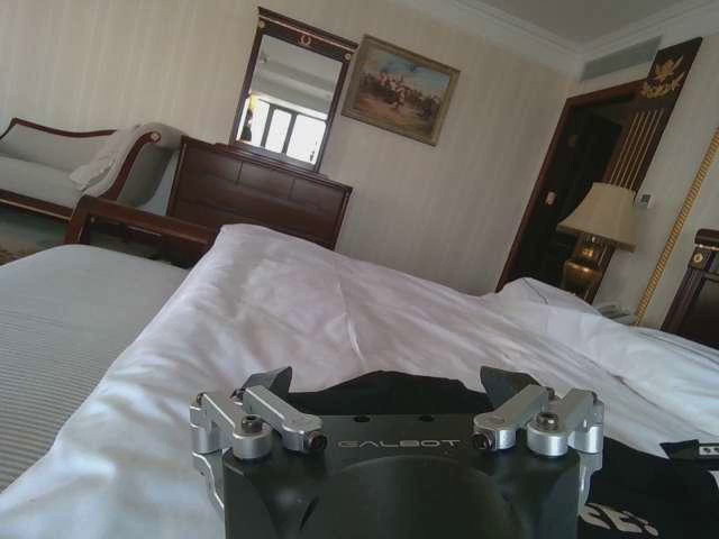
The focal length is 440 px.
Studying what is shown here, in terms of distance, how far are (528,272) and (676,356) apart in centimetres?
285.4

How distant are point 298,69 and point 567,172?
2291 millimetres

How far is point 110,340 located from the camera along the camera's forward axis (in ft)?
2.88

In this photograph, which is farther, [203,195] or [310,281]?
[203,195]

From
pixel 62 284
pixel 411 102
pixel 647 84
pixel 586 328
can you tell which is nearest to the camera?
pixel 62 284

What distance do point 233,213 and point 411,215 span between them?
4.830ft

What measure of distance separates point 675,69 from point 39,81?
4116 millimetres

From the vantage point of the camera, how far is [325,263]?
4.490 ft

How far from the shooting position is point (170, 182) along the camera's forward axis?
3260 millimetres

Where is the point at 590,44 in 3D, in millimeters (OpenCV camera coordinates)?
(1783, -1813, 3445)

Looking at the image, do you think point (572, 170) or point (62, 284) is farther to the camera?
point (572, 170)

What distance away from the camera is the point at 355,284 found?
1195 mm

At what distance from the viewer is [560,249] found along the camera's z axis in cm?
367.8

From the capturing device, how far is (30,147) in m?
3.02

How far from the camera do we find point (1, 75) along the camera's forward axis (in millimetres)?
3000

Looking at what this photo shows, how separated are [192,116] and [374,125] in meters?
1.37

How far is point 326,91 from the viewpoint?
3329mm

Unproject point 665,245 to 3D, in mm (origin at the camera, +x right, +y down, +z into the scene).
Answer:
(1632, -162, 2371)

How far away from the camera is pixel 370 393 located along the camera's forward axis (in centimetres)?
52.9

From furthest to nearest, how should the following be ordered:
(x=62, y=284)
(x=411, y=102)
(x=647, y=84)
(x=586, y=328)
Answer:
(x=411, y=102)
(x=647, y=84)
(x=586, y=328)
(x=62, y=284)

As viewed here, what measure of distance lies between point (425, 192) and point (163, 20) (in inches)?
90.34

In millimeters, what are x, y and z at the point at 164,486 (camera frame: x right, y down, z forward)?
(-148, 158, 328)
